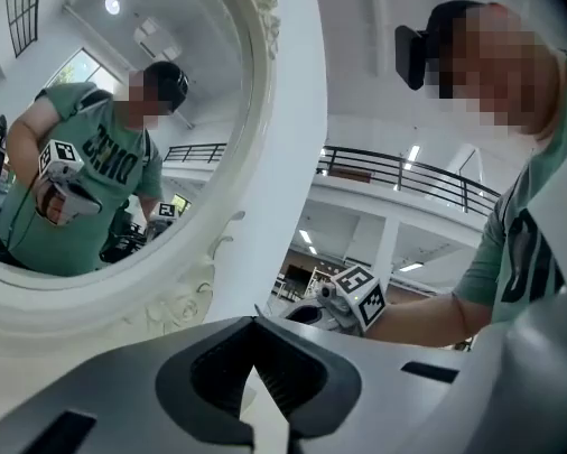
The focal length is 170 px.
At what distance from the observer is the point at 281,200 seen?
23.20 inches

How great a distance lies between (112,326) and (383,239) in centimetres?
287.2

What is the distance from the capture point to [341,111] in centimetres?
411.8

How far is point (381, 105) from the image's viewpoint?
3608mm

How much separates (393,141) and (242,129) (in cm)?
561.8

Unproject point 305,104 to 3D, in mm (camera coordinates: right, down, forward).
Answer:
(93, -457, 565)

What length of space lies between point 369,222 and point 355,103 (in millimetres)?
3190

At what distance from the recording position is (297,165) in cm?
66.0

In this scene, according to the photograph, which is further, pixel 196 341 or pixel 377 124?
pixel 377 124

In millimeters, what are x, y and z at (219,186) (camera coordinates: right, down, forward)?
(-119, -77, 297)

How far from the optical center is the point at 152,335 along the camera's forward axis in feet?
0.664

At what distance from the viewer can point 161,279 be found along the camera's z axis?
0.201 meters

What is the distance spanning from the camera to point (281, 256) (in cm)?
84.6

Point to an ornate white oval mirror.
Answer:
[91,126]

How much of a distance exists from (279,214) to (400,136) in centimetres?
539.9

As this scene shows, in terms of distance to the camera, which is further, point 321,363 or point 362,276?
point 362,276

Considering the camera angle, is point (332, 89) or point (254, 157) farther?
point (332, 89)

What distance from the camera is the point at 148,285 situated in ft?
0.595
